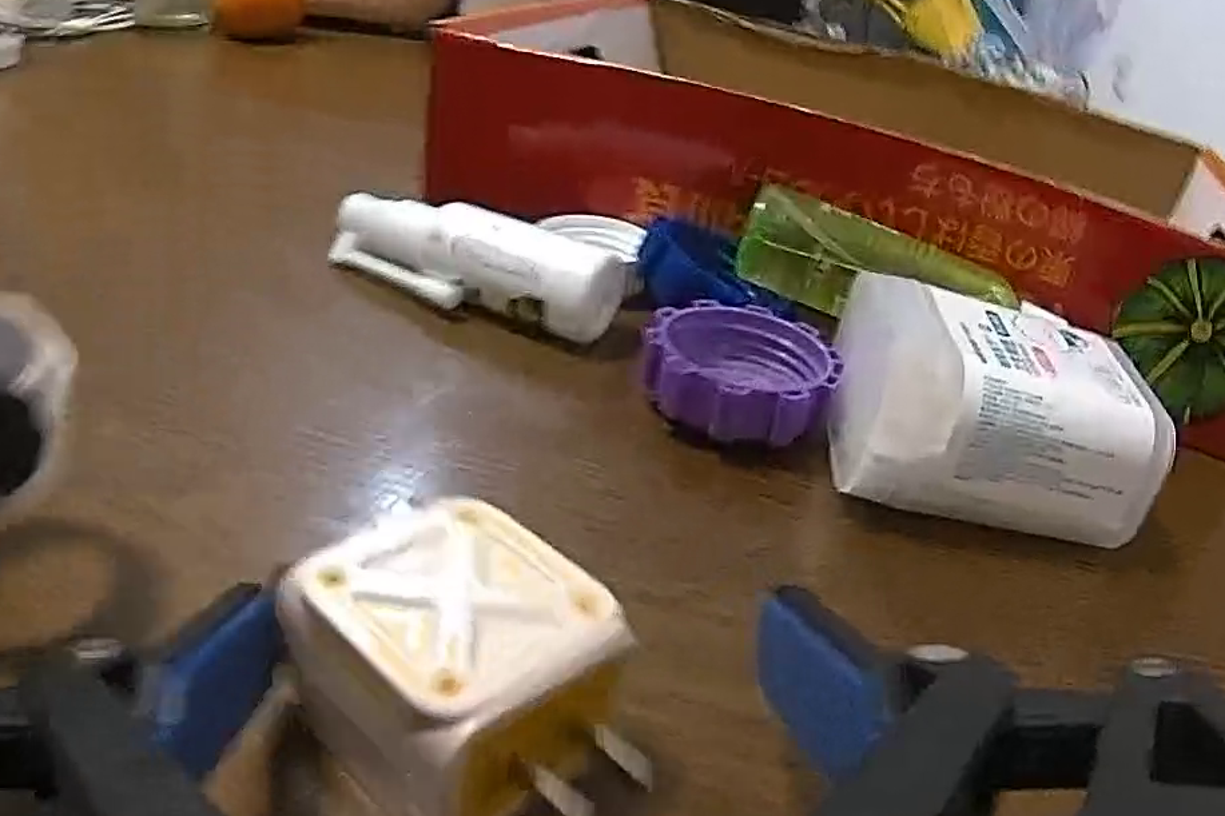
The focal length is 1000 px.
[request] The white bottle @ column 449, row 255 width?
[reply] 2.8 centimetres.
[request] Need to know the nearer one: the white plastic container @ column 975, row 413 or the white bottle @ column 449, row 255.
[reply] The white plastic container.
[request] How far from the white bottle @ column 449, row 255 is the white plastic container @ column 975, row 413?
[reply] 16.1 centimetres.
